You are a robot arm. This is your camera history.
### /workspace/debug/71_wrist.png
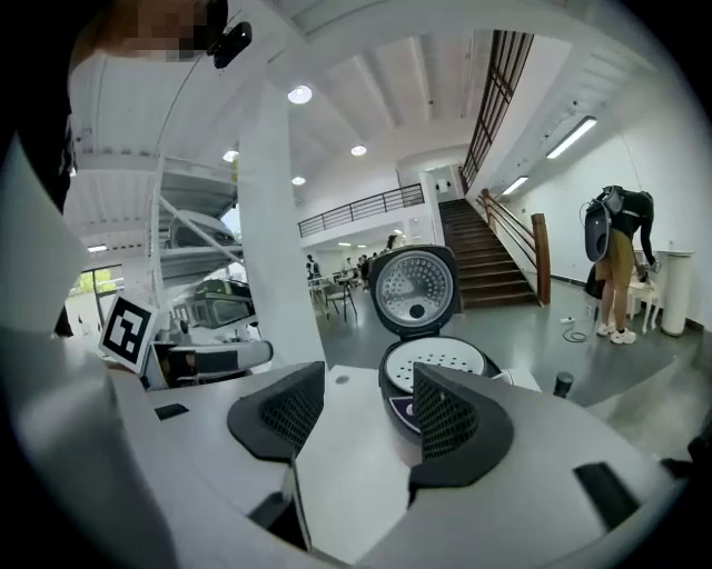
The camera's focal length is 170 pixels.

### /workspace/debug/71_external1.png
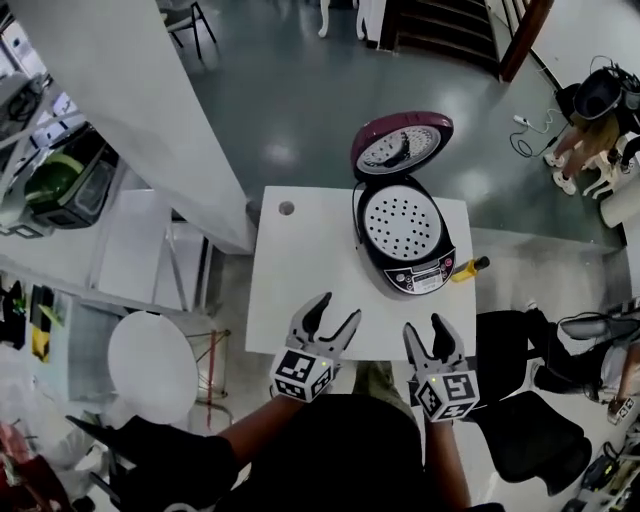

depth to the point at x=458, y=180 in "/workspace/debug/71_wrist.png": 4.8 m
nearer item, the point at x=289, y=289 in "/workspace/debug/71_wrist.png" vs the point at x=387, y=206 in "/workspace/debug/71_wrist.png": the point at x=289, y=289 in "/workspace/debug/71_wrist.png"
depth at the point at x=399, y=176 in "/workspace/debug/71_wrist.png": 5.4 m
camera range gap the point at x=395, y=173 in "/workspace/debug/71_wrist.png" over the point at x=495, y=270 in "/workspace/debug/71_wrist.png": 2.8 m
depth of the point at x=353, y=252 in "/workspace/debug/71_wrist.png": 6.5 m
